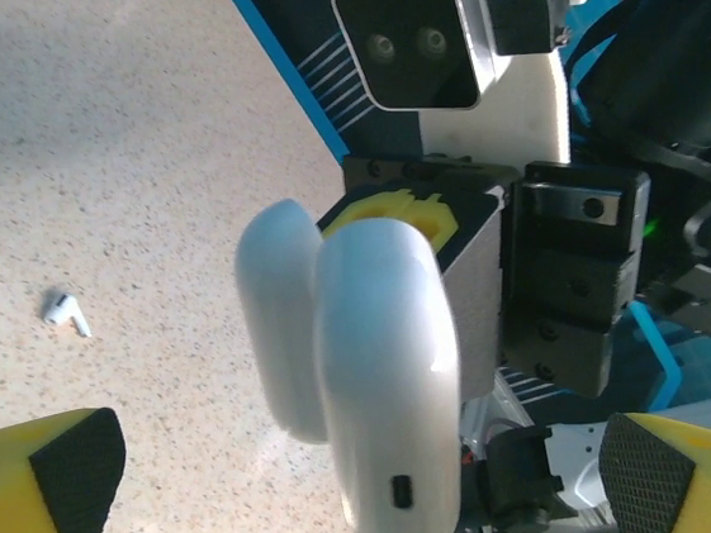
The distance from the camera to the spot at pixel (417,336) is 0.068 m.
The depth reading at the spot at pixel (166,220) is 0.417 m.
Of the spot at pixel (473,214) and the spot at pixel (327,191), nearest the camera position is the spot at pixel (473,214).
